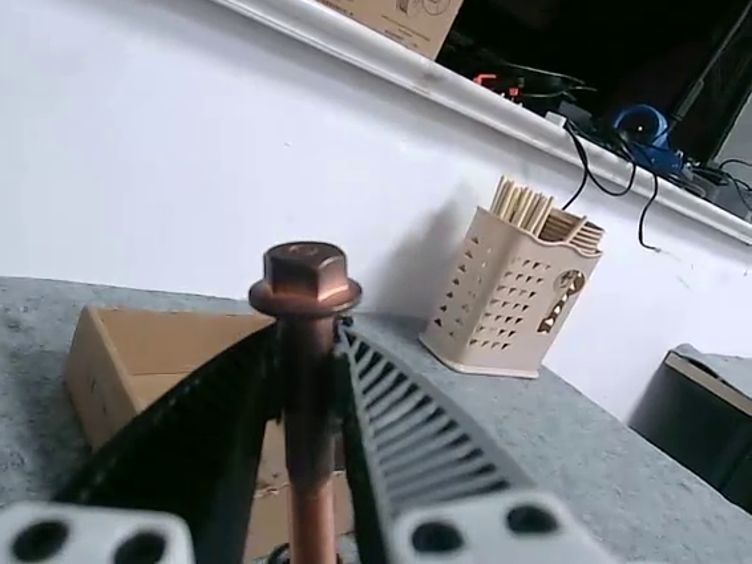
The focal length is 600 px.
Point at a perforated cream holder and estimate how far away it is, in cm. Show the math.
Location: (513, 287)
Edge pixels: (474, 374), (551, 207)
Apparent span = √((551 − 474)² + (374 − 207)²) = 184 px
Real span ≈ 19.4 cm
Distance from the camera = focal length × real span / apparent span = 600 × 19.4 / 184 = 63.3 cm
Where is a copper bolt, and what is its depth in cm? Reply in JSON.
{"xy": [304, 324], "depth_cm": 11.7}
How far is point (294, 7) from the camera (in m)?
0.43
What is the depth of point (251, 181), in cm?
52.9
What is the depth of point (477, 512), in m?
0.07
